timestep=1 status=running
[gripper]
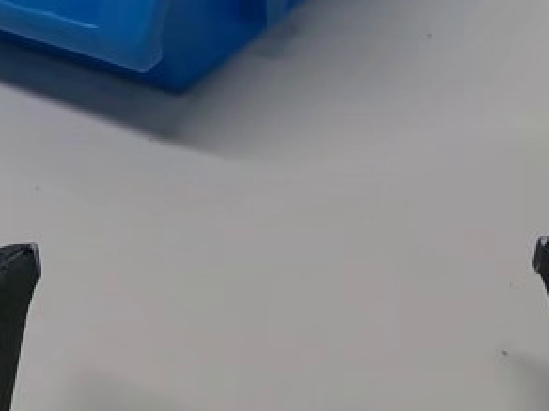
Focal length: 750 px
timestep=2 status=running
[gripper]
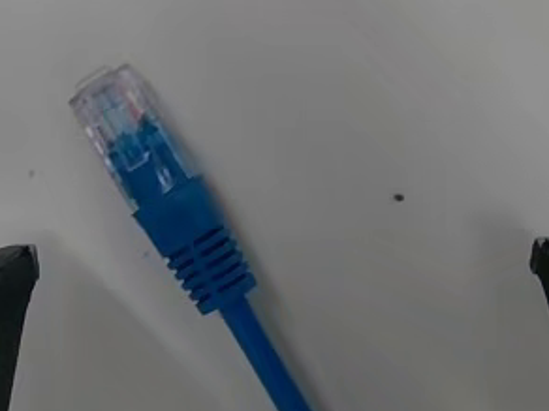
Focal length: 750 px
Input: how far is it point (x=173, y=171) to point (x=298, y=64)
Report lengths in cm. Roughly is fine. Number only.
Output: 3
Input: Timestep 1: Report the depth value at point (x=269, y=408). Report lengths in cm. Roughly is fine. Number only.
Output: 12
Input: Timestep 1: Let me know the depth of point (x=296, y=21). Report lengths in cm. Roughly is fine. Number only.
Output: 23
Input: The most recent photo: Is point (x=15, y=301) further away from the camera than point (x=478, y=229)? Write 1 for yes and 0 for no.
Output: 0
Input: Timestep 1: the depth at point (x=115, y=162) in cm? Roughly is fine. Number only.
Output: 18
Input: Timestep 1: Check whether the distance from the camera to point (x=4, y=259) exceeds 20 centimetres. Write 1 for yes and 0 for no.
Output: 0
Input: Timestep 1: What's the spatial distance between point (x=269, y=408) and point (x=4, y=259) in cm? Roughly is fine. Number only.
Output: 5
